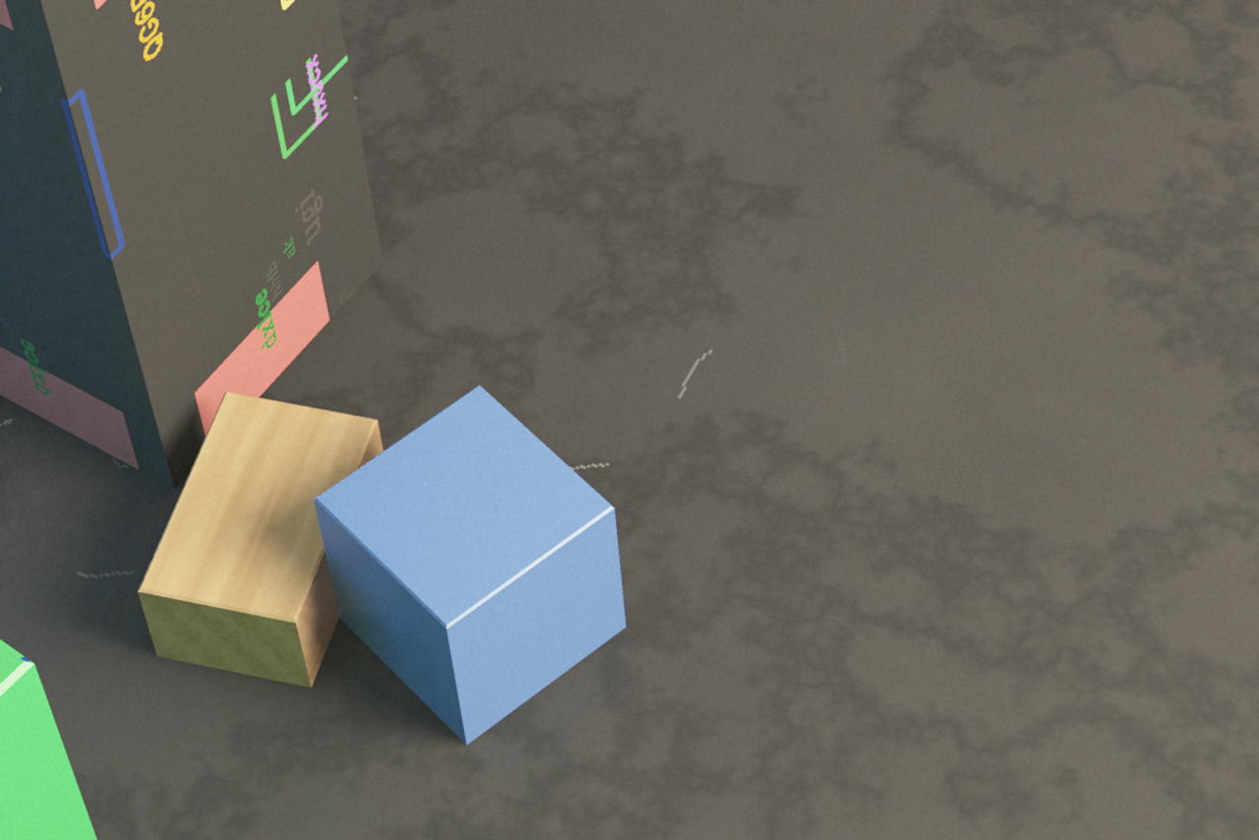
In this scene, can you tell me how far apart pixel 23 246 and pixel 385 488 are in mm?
89

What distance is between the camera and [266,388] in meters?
0.71

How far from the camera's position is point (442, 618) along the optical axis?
0.62 meters

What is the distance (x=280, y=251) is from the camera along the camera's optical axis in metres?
0.69

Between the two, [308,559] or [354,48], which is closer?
[308,559]

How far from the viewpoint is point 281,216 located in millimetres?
682

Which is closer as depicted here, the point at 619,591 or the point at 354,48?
the point at 619,591

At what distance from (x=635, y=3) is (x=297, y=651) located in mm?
203

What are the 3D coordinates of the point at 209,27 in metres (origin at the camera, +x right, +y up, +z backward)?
(-0.081, 0.075, -0.628)

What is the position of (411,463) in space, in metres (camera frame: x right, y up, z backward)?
(-0.043, -0.009, -0.641)

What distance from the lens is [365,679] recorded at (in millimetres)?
661

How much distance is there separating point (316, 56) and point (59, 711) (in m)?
0.14

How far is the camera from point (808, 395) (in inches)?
27.54

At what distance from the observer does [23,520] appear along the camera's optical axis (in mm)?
690

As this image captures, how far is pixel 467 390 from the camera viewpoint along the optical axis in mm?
706

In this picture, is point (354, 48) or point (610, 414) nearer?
point (610, 414)

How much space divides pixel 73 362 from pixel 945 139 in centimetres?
20.5

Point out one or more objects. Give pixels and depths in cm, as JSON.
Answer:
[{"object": "block", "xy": [255, 541], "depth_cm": 65.4}]
